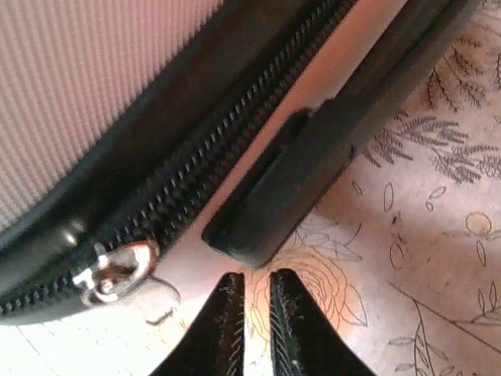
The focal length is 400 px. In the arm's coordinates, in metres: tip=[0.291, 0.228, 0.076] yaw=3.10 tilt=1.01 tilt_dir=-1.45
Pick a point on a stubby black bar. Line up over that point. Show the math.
Stubby black bar: at (298, 174)
Going straight down, the gripper lands at: (298, 324)
Error right in the picture ≈ 0.014 m
Error up in the picture ≈ 0.023 m
Picture right, in the arm's axes = (cos(yaw), sin(yaw)) = (cos(3.10), sin(3.10)) = (-0.999, 0.042)
Picture up, in the arm's axes = (-sin(yaw), cos(yaw)) = (-0.042, -0.999)
Move = error right * picture right + error up * picture up = 0.014 * (-0.999, 0.042) + 0.023 * (-0.042, -0.999) = (-0.015, -0.022) m
Target = tip + move = (0.291, 0.228) + (-0.015, -0.022) = (0.276, 0.206) m
Length of the move = sqrt((-0.015)^2 + (-0.022)^2) = 0.027 m
Lined up already (within 0.02 m)? 0.027 >= 0.02, so no
